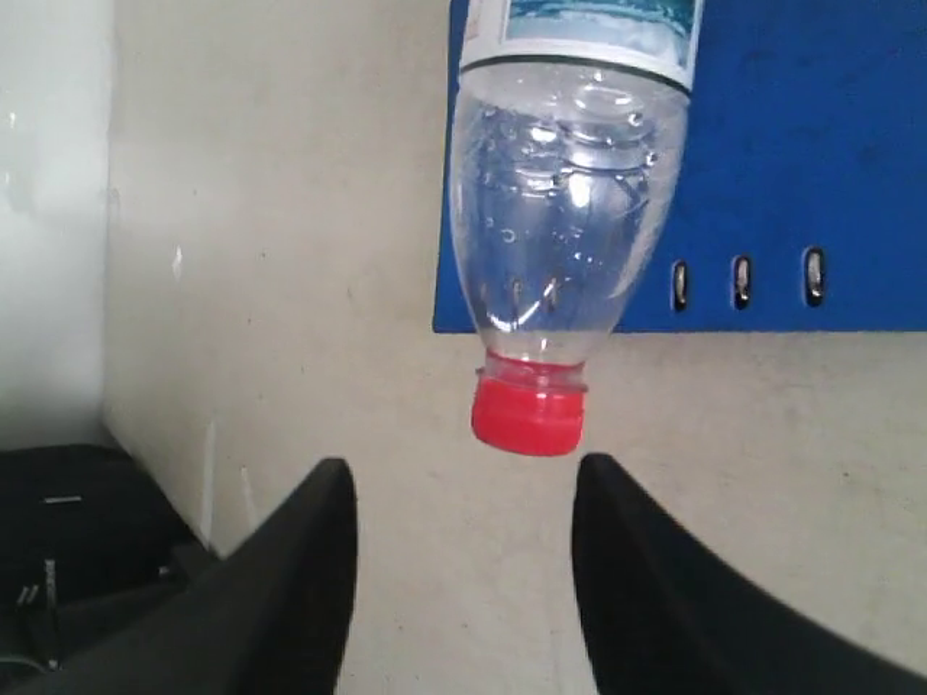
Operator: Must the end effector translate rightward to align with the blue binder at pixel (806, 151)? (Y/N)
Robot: Y
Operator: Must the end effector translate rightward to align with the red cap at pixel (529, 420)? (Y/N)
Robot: Y
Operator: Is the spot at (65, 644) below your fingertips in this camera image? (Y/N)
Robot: Y.
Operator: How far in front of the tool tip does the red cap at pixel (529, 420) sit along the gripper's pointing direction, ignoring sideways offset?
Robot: Looks like 5.7 cm.
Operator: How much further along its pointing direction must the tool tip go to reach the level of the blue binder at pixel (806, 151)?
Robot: 8.8 cm ahead.
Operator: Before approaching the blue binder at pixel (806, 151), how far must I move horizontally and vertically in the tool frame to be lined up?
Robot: Go 9.1 cm right and 4.7 cm up.
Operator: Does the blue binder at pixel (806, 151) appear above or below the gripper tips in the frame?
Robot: The blue binder at pixel (806, 151) appears above the gripper tips in the frame.
